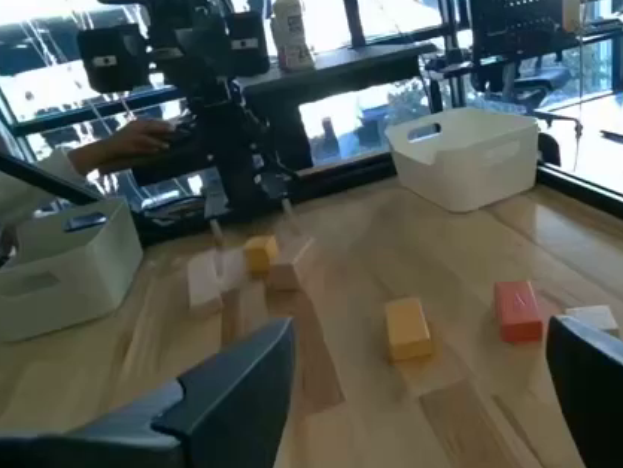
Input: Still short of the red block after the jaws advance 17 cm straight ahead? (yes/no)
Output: yes
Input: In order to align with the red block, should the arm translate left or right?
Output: right
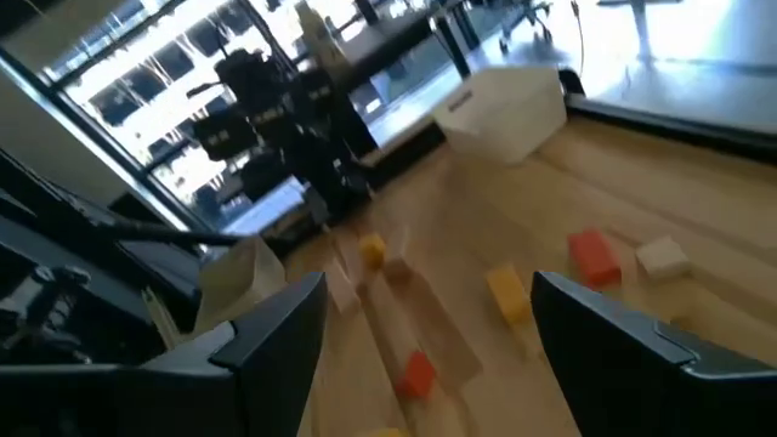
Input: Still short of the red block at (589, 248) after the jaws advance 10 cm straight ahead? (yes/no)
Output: yes
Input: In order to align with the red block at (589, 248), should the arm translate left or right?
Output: right
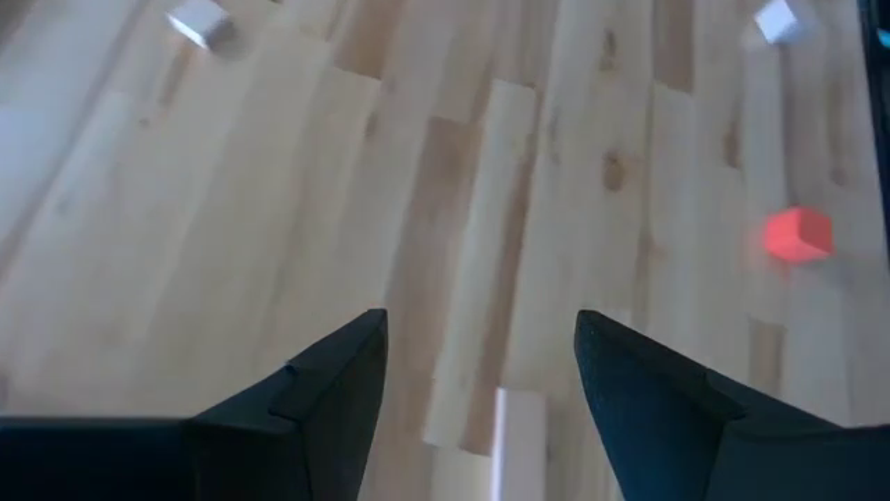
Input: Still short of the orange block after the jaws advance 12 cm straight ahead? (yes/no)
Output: yes
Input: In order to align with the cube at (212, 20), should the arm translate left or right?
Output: left
